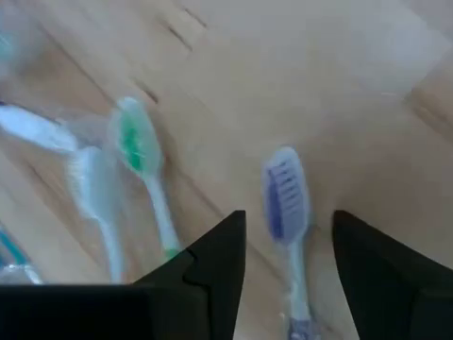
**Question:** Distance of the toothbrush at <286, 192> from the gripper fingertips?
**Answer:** Right now, the toothbrush at <286, 192> is 0.013 meters from the gripper tips.

